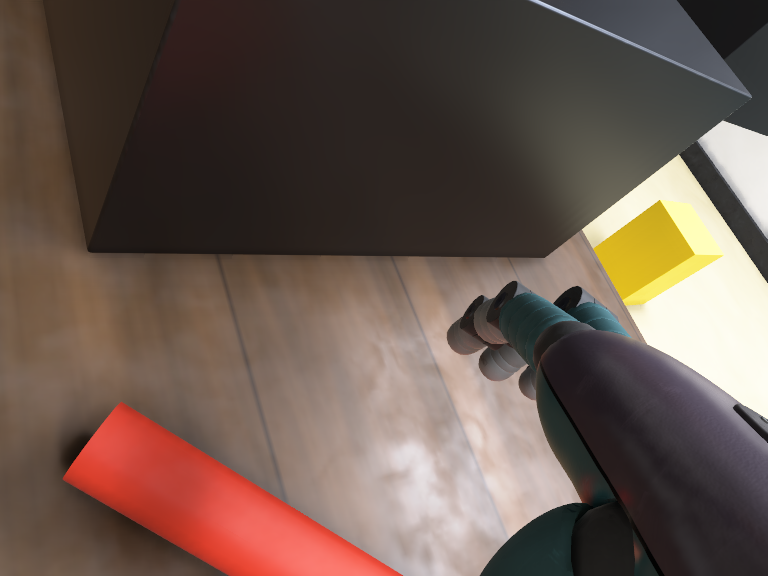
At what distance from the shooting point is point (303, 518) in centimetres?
26.1

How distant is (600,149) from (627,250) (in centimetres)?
184.6

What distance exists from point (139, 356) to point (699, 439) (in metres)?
0.261

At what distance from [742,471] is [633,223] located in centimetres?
217.4

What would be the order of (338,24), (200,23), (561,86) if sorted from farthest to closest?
(561,86), (338,24), (200,23)

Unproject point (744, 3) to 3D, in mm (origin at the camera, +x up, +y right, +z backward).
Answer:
(543, 688, -1149)

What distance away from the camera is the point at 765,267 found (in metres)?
3.169

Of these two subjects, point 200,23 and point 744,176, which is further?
point 744,176

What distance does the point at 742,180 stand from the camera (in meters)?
3.281

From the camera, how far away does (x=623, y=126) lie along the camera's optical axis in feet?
1.249

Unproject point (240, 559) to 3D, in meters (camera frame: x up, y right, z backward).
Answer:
(-0.108, -0.057, -0.240)

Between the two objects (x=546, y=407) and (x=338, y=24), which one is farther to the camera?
(x=338, y=24)

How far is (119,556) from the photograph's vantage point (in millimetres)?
243

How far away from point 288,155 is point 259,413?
131 millimetres

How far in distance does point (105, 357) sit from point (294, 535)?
0.121 meters

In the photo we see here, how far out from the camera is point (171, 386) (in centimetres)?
29.2

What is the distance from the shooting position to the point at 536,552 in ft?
0.305

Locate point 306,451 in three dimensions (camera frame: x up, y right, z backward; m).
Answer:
(-0.085, -0.040, -0.313)

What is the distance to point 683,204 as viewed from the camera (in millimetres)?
2105

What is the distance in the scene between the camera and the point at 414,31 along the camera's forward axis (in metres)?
0.250

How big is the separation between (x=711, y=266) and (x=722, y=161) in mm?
846

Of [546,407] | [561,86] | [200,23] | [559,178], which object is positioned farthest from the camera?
[559,178]

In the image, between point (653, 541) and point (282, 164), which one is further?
point (282, 164)
